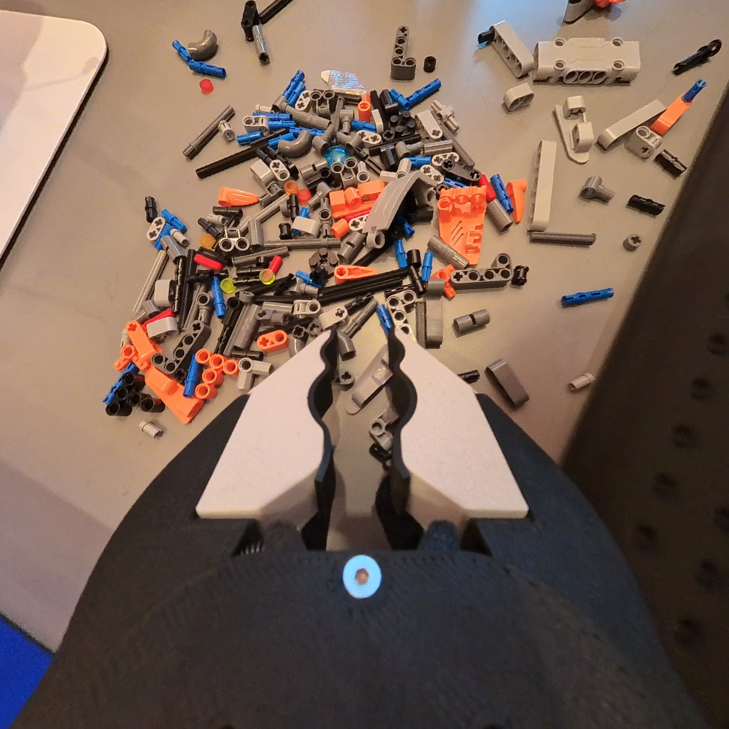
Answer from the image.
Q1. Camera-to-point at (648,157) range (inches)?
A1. 6.7 inches or so.

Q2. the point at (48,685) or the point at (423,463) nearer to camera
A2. That would be the point at (48,685).

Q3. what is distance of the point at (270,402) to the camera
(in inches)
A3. It's 3.6 inches away.

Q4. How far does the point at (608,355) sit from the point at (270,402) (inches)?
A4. Around 6.4 inches.

